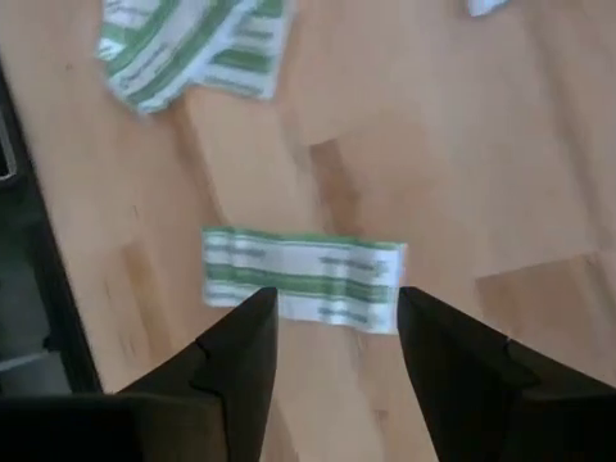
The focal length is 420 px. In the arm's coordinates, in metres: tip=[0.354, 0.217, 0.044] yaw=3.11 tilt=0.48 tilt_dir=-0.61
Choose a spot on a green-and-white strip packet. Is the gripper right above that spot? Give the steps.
Green-and-white strip packet: pixel (335, 275)
Going straight down, the gripper lands at: (383, 271)
Error right in the picture ≈ -0.018 m
Error up in the picture ≈ -0.003 m
Picture right, in the arm's axes = (cos(yaw), sin(yaw)) = (cos(3.11), sin(3.11)) = (-1.000, 0.032)
Picture up, in the arm's axes = (-sin(yaw), cos(yaw)) = (-0.032, -1.000)
Move = error right × picture right + error up × picture up = -0.018 × (-1.000, 0.032) + (-0.003) × (-0.032, -1.000) = (0.018, 0.002) m
Target = tip + move = (0.354, 0.217) + (0.018, 0.002) = (0.372, 0.219) m
Length of the move = √(0.018² + 0.002²) = 0.018 m
Lined up (within 0.02 m)? 0.018 < 0.02, so yes
